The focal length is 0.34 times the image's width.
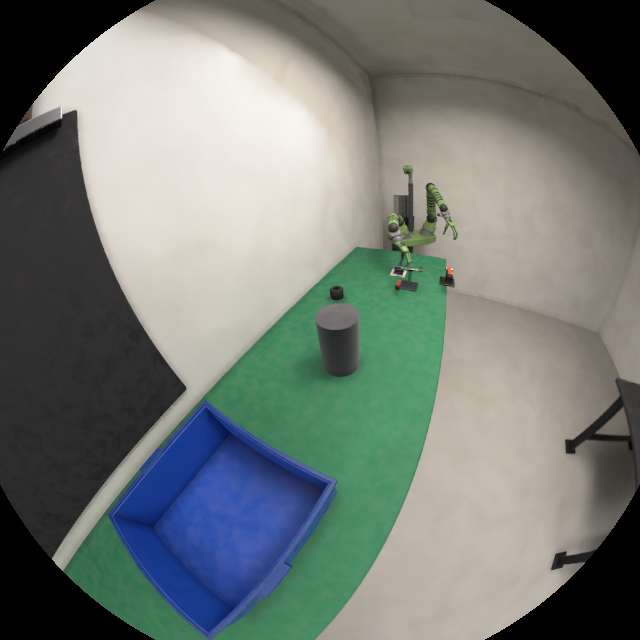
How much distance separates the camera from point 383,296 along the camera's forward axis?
1.222m

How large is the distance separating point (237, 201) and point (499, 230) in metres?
2.841

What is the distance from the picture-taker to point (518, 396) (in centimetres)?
127.3

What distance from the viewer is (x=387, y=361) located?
0.841 m

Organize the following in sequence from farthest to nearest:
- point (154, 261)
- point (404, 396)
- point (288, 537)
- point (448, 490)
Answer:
point (448, 490), point (404, 396), point (154, 261), point (288, 537)

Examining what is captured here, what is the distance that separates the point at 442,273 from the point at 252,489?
164.3 centimetres

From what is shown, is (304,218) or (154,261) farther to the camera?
(304,218)

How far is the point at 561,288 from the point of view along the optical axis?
1.618 m

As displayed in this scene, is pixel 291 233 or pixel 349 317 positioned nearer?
pixel 349 317

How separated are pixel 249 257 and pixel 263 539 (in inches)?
40.42

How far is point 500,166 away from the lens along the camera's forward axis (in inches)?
55.04

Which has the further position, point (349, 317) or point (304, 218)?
point (304, 218)

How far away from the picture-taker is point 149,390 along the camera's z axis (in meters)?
0.552

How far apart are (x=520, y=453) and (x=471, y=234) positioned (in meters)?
2.432

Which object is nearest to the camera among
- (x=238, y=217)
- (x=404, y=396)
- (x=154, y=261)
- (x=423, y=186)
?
(x=154, y=261)

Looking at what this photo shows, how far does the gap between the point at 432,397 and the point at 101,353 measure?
1086 mm

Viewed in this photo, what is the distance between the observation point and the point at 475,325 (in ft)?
6.813

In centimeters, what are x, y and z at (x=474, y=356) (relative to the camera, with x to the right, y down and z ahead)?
(152.7, 36.1, 174.6)

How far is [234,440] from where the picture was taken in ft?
2.047

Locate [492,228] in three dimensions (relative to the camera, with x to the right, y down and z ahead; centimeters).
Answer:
(211.7, -112.3, 190.0)

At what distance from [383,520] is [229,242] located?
106.4cm

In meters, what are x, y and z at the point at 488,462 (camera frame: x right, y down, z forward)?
(1.193, 1.009, 0.965)

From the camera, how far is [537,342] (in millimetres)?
1648
